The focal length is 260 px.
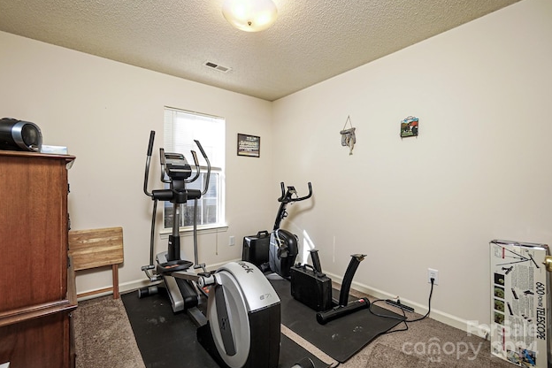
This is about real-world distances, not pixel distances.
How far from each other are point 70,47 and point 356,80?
116 inches

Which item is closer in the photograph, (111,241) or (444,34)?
(444,34)

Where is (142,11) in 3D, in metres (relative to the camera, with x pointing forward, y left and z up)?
(1.99, 1.01, 1.31)

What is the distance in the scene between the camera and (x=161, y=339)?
2024 millimetres

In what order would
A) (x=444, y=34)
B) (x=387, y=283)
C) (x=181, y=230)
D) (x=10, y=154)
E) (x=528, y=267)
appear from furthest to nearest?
1. (x=181, y=230)
2. (x=387, y=283)
3. (x=444, y=34)
4. (x=528, y=267)
5. (x=10, y=154)

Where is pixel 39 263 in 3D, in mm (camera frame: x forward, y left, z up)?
(1067, 961, -321)

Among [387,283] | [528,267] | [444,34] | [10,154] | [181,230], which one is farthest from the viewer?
[181,230]

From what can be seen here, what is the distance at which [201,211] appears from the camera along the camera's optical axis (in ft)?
11.6

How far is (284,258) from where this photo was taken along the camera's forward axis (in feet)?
10.3

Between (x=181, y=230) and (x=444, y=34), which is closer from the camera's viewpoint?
(x=444, y=34)

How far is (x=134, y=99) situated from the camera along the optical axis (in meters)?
2.96

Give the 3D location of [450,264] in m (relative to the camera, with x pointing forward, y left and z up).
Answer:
(2.26, -1.49, -0.68)

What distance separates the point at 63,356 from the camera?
1.12m

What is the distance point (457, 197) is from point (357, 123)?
1248 mm

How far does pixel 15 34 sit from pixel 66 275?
2.53m

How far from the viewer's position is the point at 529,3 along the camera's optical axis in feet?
6.08

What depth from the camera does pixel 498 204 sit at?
2.01 m

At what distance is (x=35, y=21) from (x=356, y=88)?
9.85 feet

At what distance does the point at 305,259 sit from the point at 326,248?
0.41 meters

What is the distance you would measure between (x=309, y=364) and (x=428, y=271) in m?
1.47

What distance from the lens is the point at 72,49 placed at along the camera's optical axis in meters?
2.60

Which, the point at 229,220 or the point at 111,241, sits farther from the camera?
the point at 229,220

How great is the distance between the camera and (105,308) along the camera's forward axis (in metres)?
2.50
